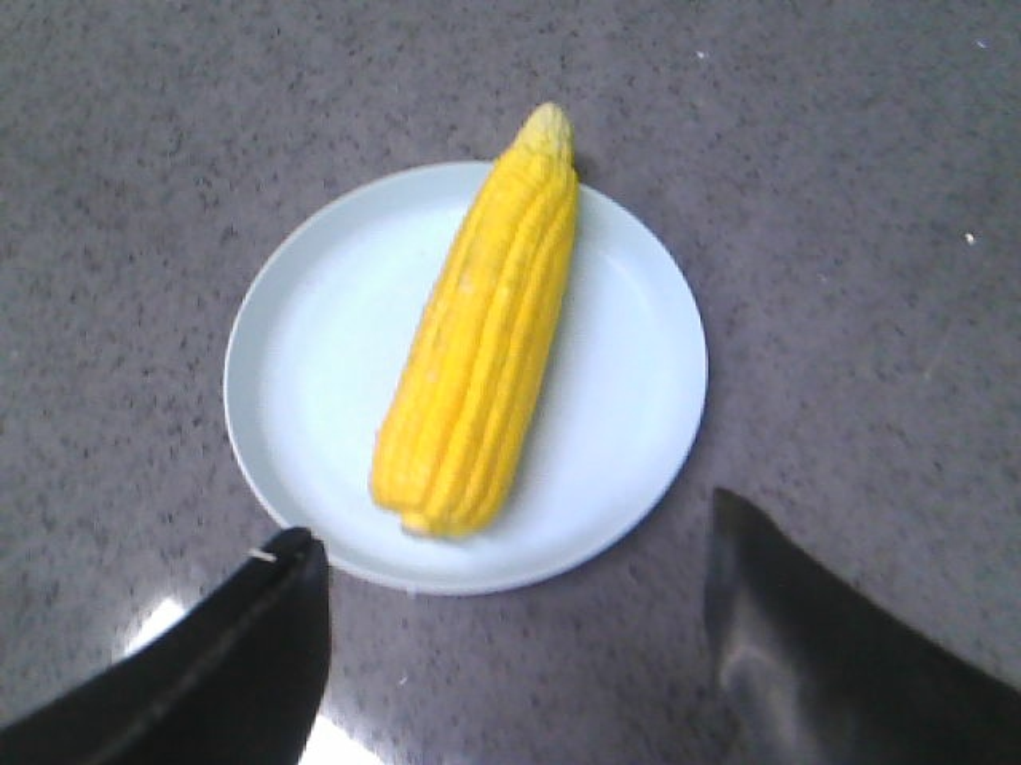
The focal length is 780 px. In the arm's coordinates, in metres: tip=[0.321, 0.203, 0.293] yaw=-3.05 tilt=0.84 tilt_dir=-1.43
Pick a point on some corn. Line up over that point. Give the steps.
Corn: at (455, 426)
Going straight down, the gripper lands at: (554, 689)
Error right in the picture ≈ -0.029 m
Error up in the picture ≈ 0.078 m
Picture right, in the arm's axes = (cos(yaw), sin(yaw)) = (cos(-3.05), sin(-3.05)) = (-0.996, -0.091)
Picture up, in the arm's axes = (-sin(yaw), cos(yaw)) = (0.091, -0.996)
Move = error right × picture right + error up × picture up = -0.029 × (-0.996, -0.091) + 0.078 × (0.091, -0.996) = (0.036, -0.075) m
Goal = tip + move = (0.321, 0.203) + (0.036, -0.075) = (0.357, 0.128) m
Length of the move = √(0.036² + (-0.075)²) = 0.083 m
Lined up to begin with (within 0.02 m)? 0.083 ≥ 0.02, so no
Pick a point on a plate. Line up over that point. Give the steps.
Plate: at (327, 314)
Going straight down, the gripper lands at: (554, 689)
Error right in the picture ≈ -0.090 m
Error up in the picture ≈ 0.147 m
Picture right, in the arm's axes = (cos(yaw), sin(yaw)) = (cos(-3.05), sin(-3.05)) = (-0.996, -0.091)
Picture up, in the arm's axes = (-sin(yaw), cos(yaw)) = (0.091, -0.996)
Move = error right × picture right + error up × picture up = -0.090 × (-0.996, -0.091) + 0.147 × (0.091, -0.996) = (0.103, -0.138) m
Goal = tip + move = (0.321, 0.203) + (0.103, -0.138) = (0.424, 0.065) m
Length of the move = √(0.103² + (-0.138)²) = 0.172 m
Lined up to begin with (within 0.02 m)? 0.172 ≥ 0.02, so no
